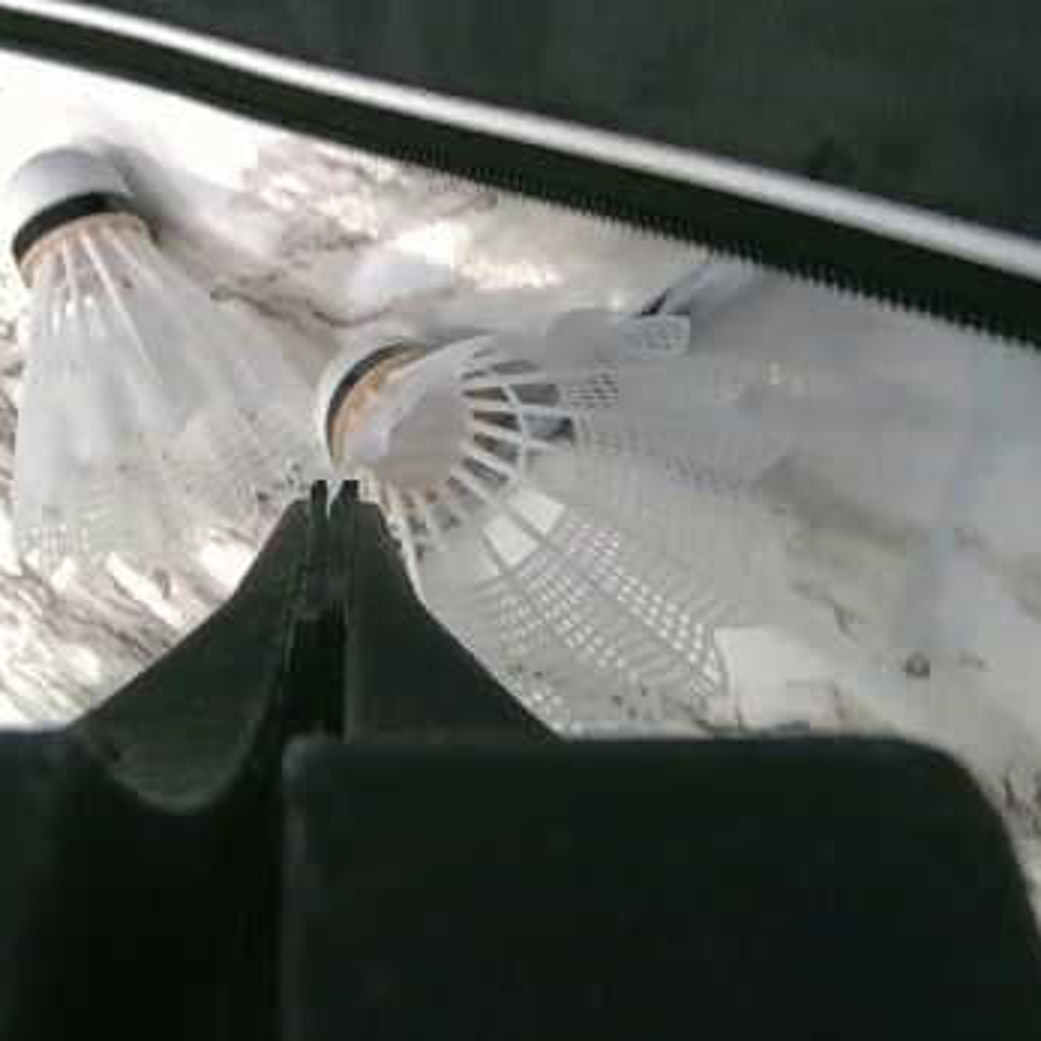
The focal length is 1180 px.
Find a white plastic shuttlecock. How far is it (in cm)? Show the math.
Location: (169, 436)
Opposite edges: (28, 361), (283, 357)
Size in the image = √((283 − 28)² + (361 − 357)²) = 255 px
Real size ≈ 4.7 cm
Distance from the camera = focal length × real size ÷ size in the image = 1180 × 4.7 ÷ 255 = 21.7 cm
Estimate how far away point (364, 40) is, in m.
0.18
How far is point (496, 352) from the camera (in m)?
0.18
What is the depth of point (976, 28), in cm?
12.8
